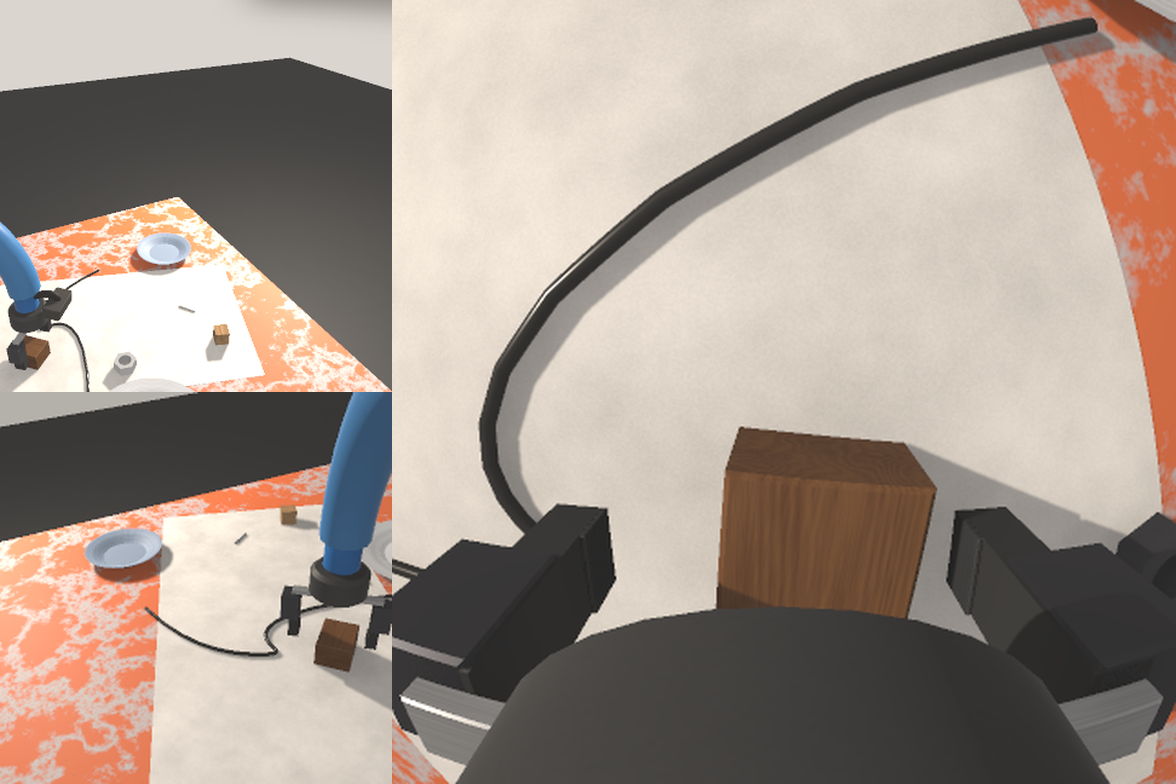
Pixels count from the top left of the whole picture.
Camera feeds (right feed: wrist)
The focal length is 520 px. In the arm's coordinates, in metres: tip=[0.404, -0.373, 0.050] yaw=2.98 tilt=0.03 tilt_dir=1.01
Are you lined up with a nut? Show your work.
Nut: pixel (1157, 547)
Spot straight below the gripper: (782, 510)
Gap right in the image: about 0.122 m
Gap up in the image: about -0.016 m
Image right, in the arm's axes = (cos(yaw), sin(yaw)) = (cos(2.98), sin(2.98)) = (-0.987, 0.161)
Image up, in the arm's axes = (-sin(yaw), cos(yaw)) = (-0.161, -0.987)
Move = gap right * image right + gap up * image up = 0.122 * (-0.987, 0.161) + (-0.016) * (-0.161, -0.987) = (-0.118, 0.035) m
Goal = tip + move = (0.404, -0.373) + (-0.118, 0.035) = (0.286, -0.338) m
Distance to move = sqrt((-0.118)^2 + 0.035^2) = 0.123 m
Lined up (within 0.02 m)? 0.123 >= 0.02, so no
